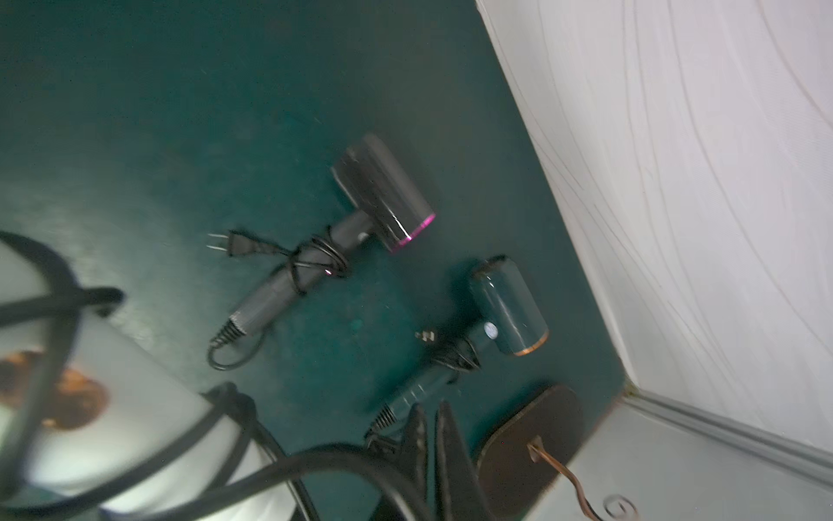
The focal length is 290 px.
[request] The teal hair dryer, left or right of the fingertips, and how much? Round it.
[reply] 11 cm right
